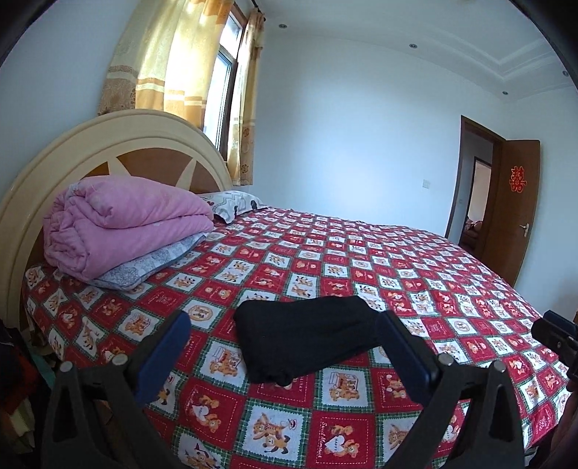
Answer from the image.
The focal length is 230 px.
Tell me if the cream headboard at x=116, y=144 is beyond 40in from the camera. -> No.
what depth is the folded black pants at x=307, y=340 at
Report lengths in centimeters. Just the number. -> 35.3
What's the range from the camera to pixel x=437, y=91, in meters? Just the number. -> 1.801
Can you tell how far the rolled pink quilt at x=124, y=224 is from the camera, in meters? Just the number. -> 0.402
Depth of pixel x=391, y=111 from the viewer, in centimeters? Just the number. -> 199.5
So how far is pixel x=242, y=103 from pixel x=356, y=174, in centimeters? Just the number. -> 134.1
